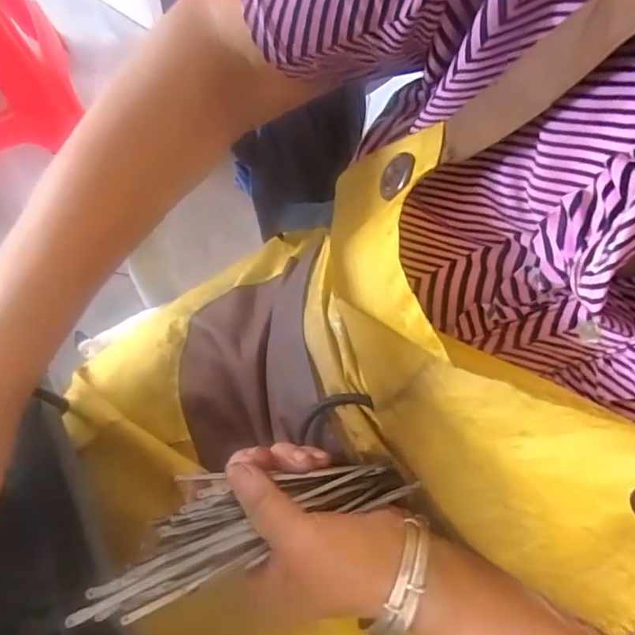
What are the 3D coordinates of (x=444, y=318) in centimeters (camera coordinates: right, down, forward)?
(6.2, 0.0, 25.1)

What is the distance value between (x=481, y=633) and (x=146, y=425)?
26.5 centimetres

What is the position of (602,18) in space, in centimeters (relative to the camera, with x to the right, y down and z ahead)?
(9.0, -9.5, 15.9)

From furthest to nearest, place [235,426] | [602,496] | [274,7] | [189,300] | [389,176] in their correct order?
1. [189,300]
2. [235,426]
3. [389,176]
4. [274,7]
5. [602,496]

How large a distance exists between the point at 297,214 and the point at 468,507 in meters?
0.24

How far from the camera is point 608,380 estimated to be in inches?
8.11

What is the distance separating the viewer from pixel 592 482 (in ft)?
0.66

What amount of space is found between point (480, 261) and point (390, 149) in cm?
8.0

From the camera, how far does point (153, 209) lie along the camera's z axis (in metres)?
0.27

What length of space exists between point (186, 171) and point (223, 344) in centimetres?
15.2

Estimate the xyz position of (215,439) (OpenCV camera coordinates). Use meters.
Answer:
(-0.075, 0.089, 0.376)

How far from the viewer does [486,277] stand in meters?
0.23

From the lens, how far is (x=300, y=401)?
1.071ft

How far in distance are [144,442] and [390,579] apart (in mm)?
209

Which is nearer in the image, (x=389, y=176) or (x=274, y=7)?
(x=274, y=7)

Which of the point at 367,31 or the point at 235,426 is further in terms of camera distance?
the point at 235,426

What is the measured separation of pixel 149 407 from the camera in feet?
1.30

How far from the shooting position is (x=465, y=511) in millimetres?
263

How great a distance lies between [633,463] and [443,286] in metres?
0.10

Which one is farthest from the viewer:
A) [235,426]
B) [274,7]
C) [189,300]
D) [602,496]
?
[189,300]

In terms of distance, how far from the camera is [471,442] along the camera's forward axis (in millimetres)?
246

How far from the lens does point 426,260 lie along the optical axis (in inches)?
9.61

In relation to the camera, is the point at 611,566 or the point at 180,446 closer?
the point at 611,566
